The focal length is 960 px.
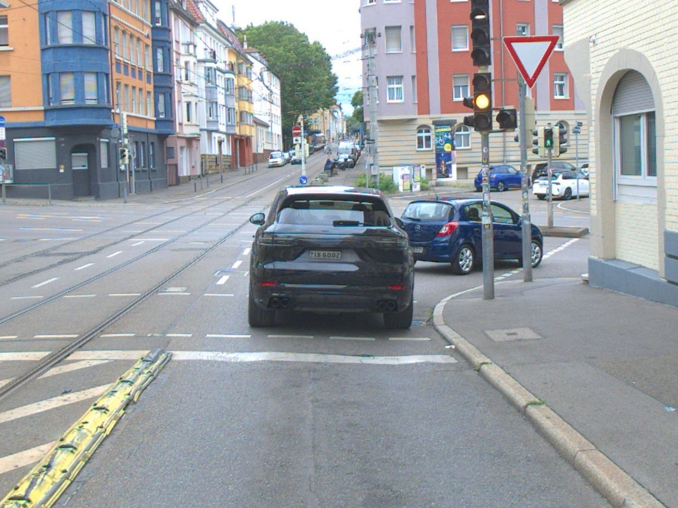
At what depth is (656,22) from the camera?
12.1 metres

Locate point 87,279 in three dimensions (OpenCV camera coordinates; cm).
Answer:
(-459, 44, 1760)

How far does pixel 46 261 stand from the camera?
2170 cm

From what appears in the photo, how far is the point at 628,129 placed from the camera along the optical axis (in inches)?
561

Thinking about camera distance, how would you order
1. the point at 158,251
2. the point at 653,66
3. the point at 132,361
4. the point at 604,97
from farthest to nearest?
the point at 158,251, the point at 604,97, the point at 653,66, the point at 132,361

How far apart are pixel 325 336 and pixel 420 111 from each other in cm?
5806

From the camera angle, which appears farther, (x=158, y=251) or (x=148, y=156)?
(x=148, y=156)

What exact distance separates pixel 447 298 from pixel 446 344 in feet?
14.6

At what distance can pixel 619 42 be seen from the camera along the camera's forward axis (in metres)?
13.5

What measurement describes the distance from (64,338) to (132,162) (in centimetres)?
5571

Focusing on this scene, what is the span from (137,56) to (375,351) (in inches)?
2352

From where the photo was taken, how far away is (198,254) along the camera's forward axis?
22.3m

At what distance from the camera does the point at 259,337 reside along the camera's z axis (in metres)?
10.7

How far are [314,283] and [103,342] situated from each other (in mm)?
2354

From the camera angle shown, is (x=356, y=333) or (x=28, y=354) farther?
(x=356, y=333)

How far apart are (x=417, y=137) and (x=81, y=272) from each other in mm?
51176

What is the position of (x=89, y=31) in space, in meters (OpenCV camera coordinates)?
(-14.32, -12.16, 54.57)

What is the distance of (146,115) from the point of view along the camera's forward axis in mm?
68836

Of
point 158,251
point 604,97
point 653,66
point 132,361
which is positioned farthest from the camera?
point 158,251

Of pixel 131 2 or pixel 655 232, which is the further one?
pixel 131 2

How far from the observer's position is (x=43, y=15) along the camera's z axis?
5468 centimetres

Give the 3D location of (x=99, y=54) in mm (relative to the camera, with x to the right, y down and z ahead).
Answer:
(-13773, -10977, 54949)

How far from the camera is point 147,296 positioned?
14.9m
